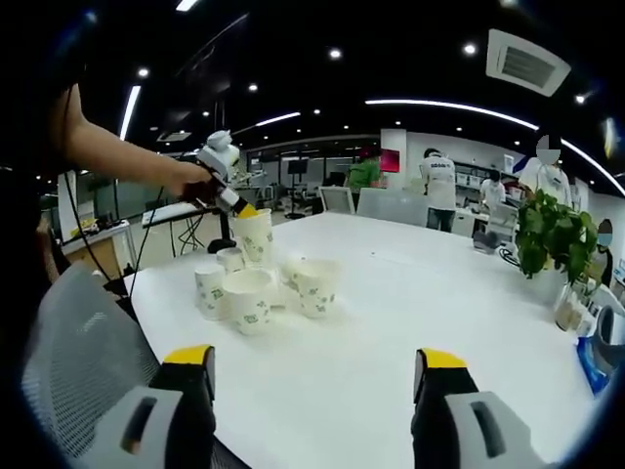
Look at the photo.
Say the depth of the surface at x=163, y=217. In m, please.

0.498

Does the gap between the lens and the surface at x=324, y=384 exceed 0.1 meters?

yes

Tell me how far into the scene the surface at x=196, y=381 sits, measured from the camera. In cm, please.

6.5

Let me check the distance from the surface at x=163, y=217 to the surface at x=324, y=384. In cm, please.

60.4

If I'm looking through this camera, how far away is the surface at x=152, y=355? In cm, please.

21.3

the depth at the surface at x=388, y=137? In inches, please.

166.5

